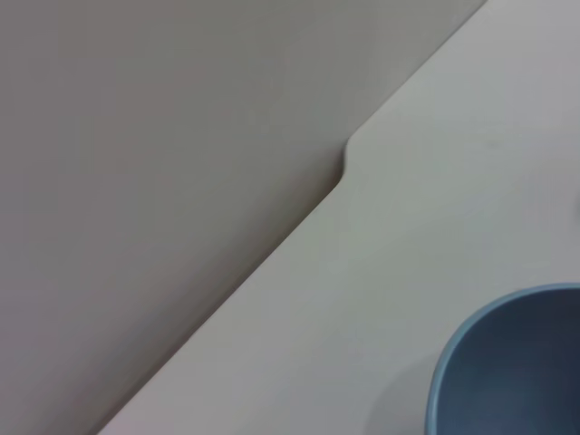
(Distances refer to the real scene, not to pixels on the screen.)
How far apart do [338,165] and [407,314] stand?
6.52 inches

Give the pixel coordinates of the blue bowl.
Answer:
(507,372)

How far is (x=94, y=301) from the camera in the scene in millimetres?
296

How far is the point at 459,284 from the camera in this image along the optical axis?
323mm

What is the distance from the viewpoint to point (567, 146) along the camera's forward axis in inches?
15.45

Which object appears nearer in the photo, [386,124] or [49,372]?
[49,372]

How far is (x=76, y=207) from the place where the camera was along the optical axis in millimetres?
265

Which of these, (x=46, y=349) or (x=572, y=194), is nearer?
(x=46, y=349)

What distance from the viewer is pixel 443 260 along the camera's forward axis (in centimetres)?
33.8

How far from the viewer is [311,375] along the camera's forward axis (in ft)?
0.977

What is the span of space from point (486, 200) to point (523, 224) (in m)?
0.030

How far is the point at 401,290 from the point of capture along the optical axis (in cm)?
32.8

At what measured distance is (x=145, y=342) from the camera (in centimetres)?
33.9

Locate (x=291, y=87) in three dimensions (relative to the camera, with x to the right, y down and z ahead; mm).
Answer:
(5, -87, 364)

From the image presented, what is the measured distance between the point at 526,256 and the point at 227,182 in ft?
0.606

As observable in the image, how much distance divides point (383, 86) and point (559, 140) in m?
0.141

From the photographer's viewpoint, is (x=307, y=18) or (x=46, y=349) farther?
(x=307, y=18)

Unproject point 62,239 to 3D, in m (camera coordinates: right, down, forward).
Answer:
(-0.106, 0.009, 0.266)
